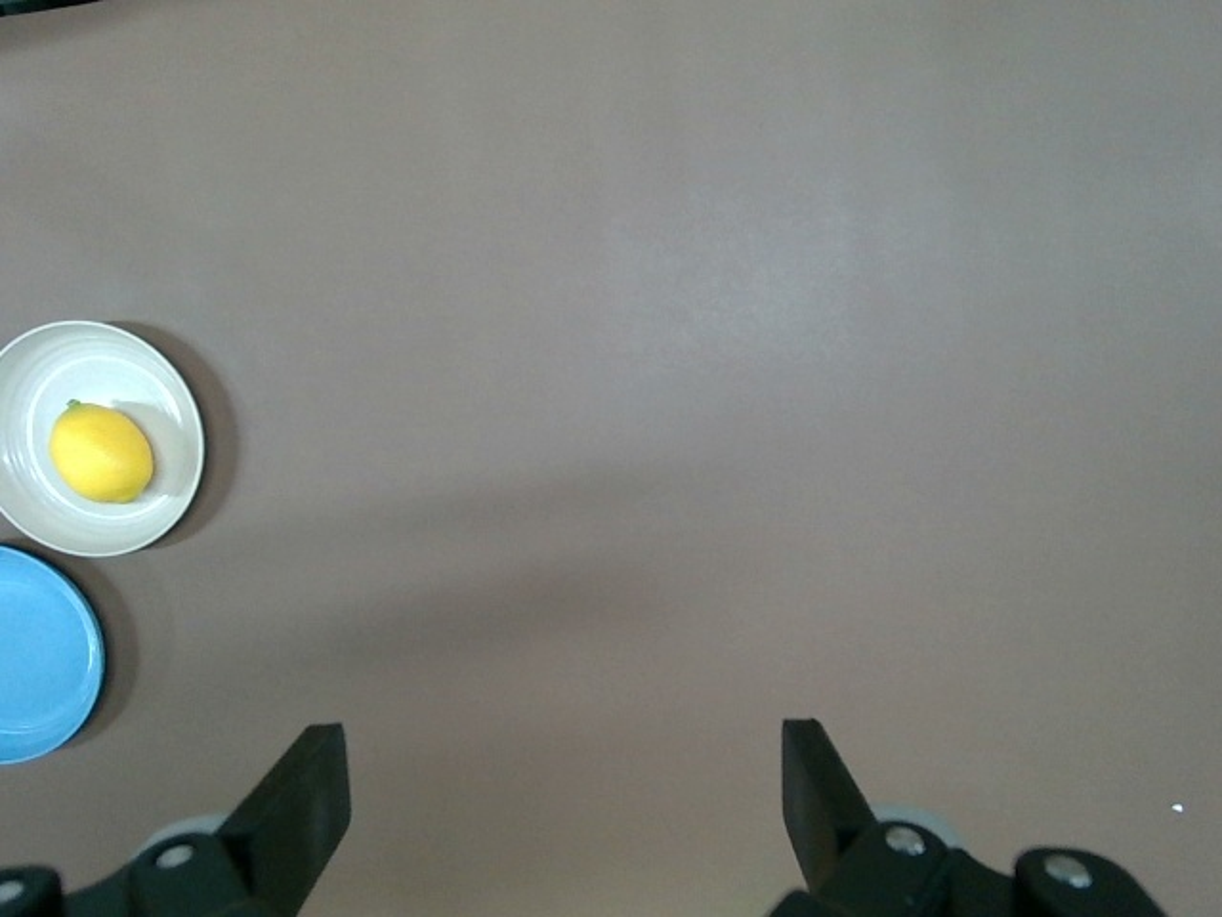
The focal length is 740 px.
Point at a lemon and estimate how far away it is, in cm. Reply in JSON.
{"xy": [100, 449], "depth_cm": 58.3}
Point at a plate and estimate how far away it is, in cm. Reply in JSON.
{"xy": [86, 362], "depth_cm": 62.2}
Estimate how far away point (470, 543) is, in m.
0.635
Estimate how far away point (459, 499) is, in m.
0.631
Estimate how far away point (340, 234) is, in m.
0.609
